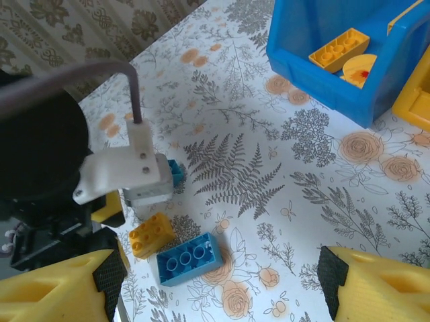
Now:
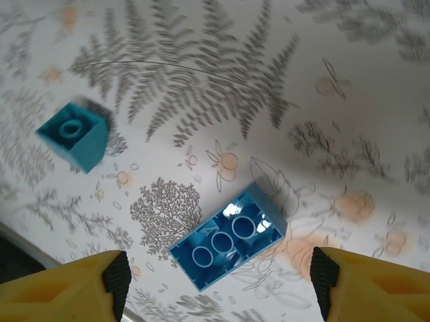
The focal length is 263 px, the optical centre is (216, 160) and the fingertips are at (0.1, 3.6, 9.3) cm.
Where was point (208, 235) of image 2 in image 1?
[180, 252]
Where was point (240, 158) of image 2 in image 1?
[230, 225]
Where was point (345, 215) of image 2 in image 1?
[262, 280]
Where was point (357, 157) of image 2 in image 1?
[282, 252]
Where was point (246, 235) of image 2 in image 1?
[197, 256]
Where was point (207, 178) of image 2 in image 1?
[209, 226]
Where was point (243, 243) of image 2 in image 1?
[194, 260]
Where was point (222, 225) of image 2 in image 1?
[191, 248]
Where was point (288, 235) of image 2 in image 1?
[229, 276]
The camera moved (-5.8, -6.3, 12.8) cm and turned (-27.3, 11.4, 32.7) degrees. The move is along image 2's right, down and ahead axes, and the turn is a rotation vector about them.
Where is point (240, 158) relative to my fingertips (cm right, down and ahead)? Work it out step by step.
Same point in image 1: (230, 225)
Lens distortion: small
Without the rotation = (230, 225) rotated by (27.3, -11.4, -32.7) degrees = (177, 101)
Shift in x = 177 − 240 = -63 px
Pixels from centre = 177 − 216 = -39 px
Depth = (focal length × move right − pixels from centre × move ahead) / shift = (263 × (-5.8) − (-39) × 12.8) / (-63) = (-1525.4 − (-499.2)) / (-63) = -1026.2 / (-63) = 16.3 cm
Right of the camera = (x − centre x) × depth / focal length = (240 − 216) × 16.3 / 263 = 1.5 cm
Down from the camera = (y − centre y) × depth / focal length = (158 − 160) × 16.3 / 263 = -0.1 cm
From the fingertips = (right, down, depth) − fingertips = (1.5, -0.1, 16.3) − (0.1, 3.6, 9.3) = (1.4, -3.7, 7.0) cm
Between the fingers? no
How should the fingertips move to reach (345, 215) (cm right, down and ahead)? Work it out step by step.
Same point in image 1: (262, 280)
Lens distortion: small
Without the rotation = (262, 280) rotated by (27.3, -11.4, -32.7) degrees = (228, 127)
Shift in x = 228 − 345 = -117 px
Pixels from centre = 228 − 216 = 12 px
Depth = (focal length × move right − pixels from centre × move ahead) / shift = (263 × (-5.8) − 12 × 12.8) / (-117) = (-1525.4 − 153.6) / (-117) = -1679 / (-117) = 14.4 cm
Right of the camera = (x − centre x) × depth / focal length = (345 − 216) × 14.4 / 263 = 7.1 cm
Down from the camera = (y − centre y) × depth / focal length = (215 − 160) × 14.4 / 263 = 3.0 cm
From the fingertips = (right, down, depth) − fingertips = (7.1, 3.0, 14.4) − (0.1, 3.6, 9.3) = (7.0, -0.6, 5.1) cm
Between the fingers? no
